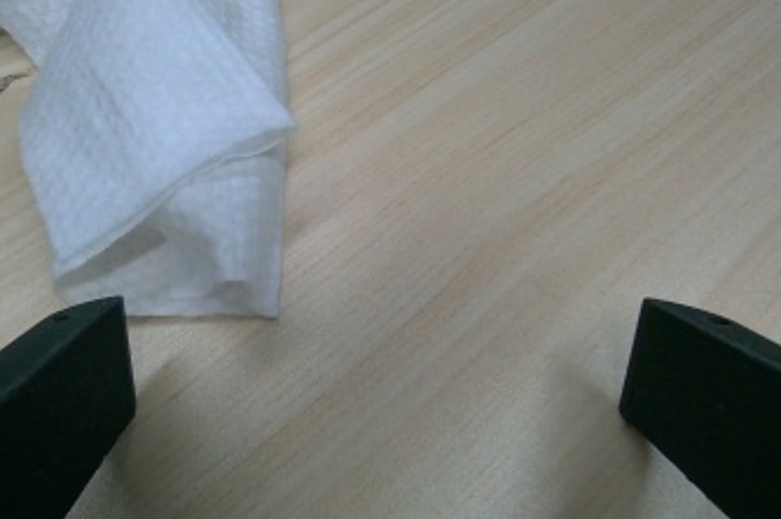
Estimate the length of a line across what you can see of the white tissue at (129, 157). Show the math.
Actual size ≈ 5.2 cm
Opposite edges: (24, 157), (281, 157)
Size in the image = 281 − 24 = 257 px
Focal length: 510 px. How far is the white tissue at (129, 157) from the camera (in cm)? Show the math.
Distance = focal length × actual size ÷ size in the image = 510 × 5.2 ÷ 257 = 10.3 cm
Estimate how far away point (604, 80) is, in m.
0.135
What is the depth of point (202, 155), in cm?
9.3
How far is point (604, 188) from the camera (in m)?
0.119
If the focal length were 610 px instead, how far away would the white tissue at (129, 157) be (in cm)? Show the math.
Distance = focal length × actual size ÷ size in the image = 610 × 5.2 ÷ 257 = 12.3 cm
